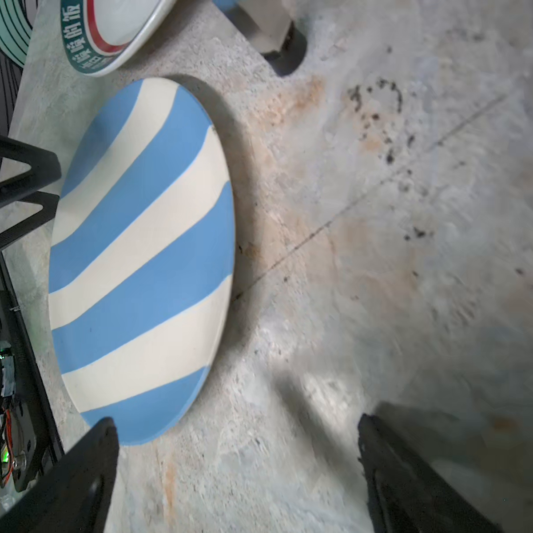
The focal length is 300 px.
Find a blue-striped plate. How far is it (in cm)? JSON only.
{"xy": [143, 226], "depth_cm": 17.4}
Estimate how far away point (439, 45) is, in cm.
9.1
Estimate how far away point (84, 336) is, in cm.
21.1
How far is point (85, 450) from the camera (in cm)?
7.8
